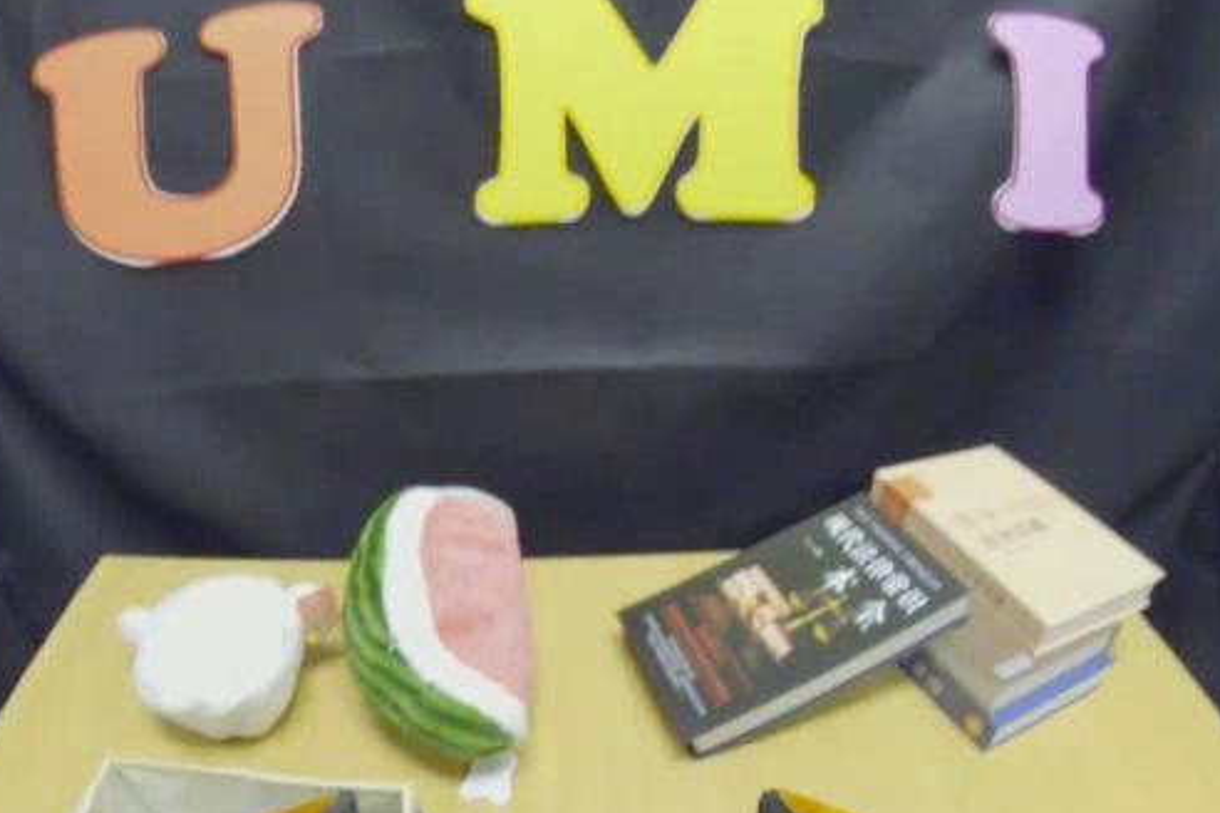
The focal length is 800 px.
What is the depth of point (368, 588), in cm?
59.3
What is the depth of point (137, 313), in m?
0.788
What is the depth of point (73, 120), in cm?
67.5
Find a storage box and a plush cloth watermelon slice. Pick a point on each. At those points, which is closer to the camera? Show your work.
Storage box: at (154, 811), depth ≈ 39.8 cm
Plush cloth watermelon slice: at (442, 638), depth ≈ 56.4 cm
Compare the depths: 39.8 < 56.4
Closer: storage box
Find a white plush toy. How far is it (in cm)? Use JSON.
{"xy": [221, 638], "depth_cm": 57.5}
